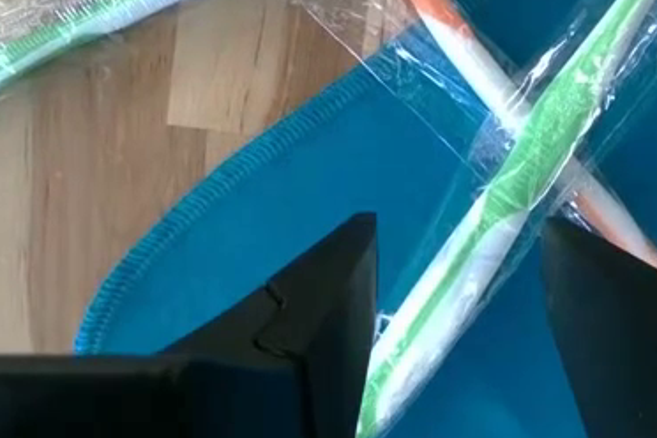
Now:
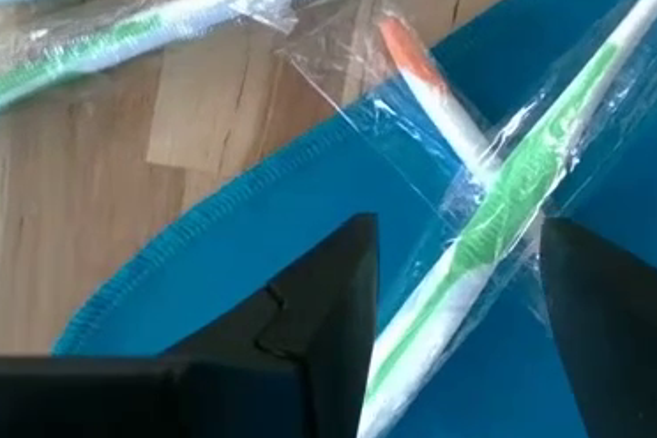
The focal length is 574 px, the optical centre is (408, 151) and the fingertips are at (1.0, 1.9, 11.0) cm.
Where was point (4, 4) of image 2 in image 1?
out of view
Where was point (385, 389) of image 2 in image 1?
[419, 343]
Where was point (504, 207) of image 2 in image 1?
[535, 152]
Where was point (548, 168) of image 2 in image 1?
[581, 108]
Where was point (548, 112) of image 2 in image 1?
[578, 49]
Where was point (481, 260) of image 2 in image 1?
[513, 207]
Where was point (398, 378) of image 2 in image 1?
[432, 331]
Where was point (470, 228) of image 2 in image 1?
[501, 176]
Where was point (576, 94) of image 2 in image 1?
[608, 28]
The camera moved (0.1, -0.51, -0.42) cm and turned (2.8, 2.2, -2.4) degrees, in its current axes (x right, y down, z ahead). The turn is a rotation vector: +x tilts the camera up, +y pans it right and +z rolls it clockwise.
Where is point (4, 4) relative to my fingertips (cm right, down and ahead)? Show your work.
Match in image 1: out of view, so can't triangulate
Depth by eye: about 12.3 cm
Right of the camera: about -8.8 cm
Down from the camera: about -3.2 cm
Offset = (right, down, depth) - fingertips = (-8.8, -3.2, 12.3) - (1.0, 1.9, 11.0) = (-9.8, -5.1, 1.3) cm
Would the fingertips close on that exact spot? no
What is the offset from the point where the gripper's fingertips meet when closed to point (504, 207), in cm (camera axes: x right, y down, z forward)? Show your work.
Match in image 1: (535, 152)
Lens distortion: small
With the camera's turn undone = (535, 152) rotated by (-2.8, -2.2, 2.4) degrees = (512, 185)
Parallax in y = 185 - 207 = -22 px
Pixels from centre = 185 - 151 = 34 px
Depth = (focal length * move down - pixels from centre * move ahead) / parallax = (574 * (-0.51) - 34 * (-0.42)) / (-22) = (-292.74 - (-14.28)) / (-22) = -278.46 / (-22) = 12.7 cm
Right of the camera = (x - centre x) * depth / focal length = (504 - 408) * 12.7 / 574 = 2.1 cm
Down from the camera = (y - centre y) * depth / focal length = (207 - 151) * 12.7 / 574 = 1.2 cm
Offset = (right, down, depth) - fingertips = (2.1, 1.2, 12.7) - (1.0, 1.9, 11.0) = (1.1, -0.7, 1.7) cm
Would the fingertips close on that exact spot? no
